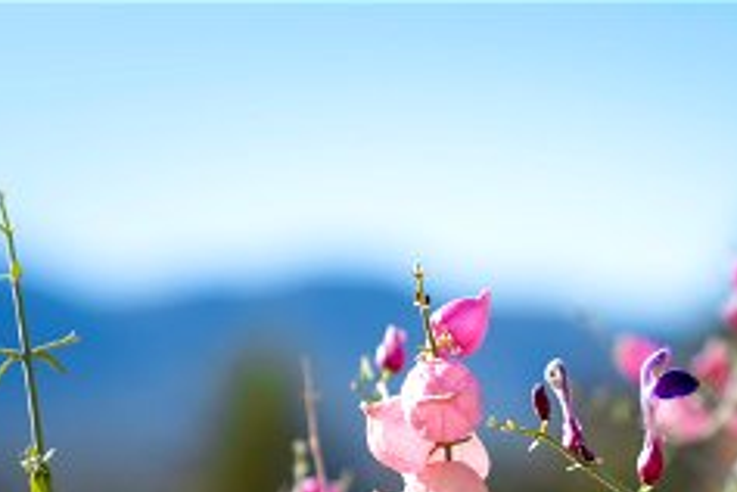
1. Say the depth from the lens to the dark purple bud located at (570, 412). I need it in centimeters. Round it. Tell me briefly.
46 cm, roughly.
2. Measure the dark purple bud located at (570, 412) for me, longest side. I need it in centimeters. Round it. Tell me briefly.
My estimate is 2 cm.
